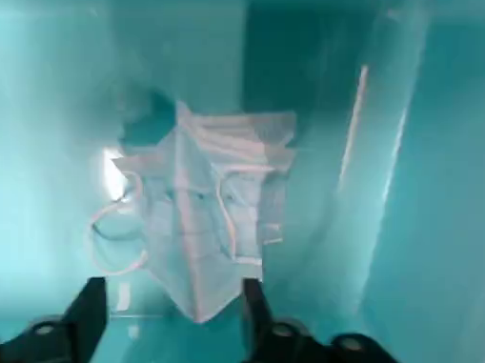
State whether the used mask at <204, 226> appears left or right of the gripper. right
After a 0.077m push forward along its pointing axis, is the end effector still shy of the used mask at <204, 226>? no
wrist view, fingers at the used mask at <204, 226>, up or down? up
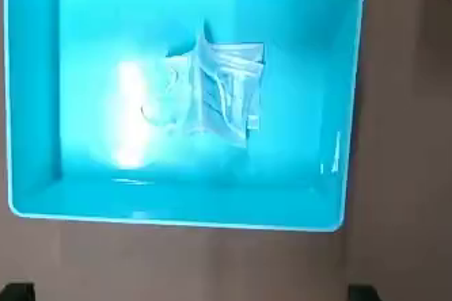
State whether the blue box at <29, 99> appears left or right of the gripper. left
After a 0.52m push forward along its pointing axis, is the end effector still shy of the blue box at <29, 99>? no
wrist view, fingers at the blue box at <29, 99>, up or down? up
